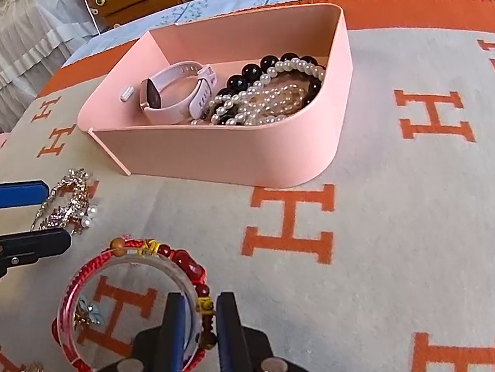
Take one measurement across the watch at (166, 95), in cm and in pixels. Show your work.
Actual size ≈ 5.9 cm
Endpoints: (139, 102), (216, 84)
Size in the image = √((216 − 139)² + (102 − 84)²) = 79 px
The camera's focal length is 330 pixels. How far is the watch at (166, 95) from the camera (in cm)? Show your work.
Distance = focal length × actual size ÷ size in the image = 330 × 5.9 ÷ 79 = 24.6 cm
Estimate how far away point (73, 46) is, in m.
1.092
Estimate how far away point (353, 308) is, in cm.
12.6
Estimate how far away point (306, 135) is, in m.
0.145
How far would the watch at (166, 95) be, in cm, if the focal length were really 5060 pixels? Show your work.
Distance = focal length × actual size ÷ size in the image = 5060 × 5.9 ÷ 79 = 377.9 cm
